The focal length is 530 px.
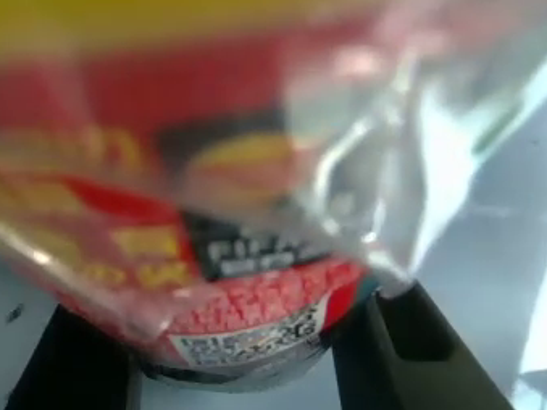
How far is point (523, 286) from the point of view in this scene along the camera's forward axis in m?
0.25

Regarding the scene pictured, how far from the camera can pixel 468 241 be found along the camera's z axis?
25.4 centimetres

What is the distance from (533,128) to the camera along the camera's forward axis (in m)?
0.28

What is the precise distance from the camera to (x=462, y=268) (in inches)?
9.76

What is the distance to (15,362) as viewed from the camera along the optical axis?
0.541 ft

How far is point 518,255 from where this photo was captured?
252 millimetres

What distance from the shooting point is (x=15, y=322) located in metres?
0.16

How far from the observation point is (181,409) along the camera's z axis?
0.727 ft

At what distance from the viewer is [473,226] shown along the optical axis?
257 millimetres

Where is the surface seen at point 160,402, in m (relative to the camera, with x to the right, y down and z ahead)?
(-0.050, 0.087, 0.223)
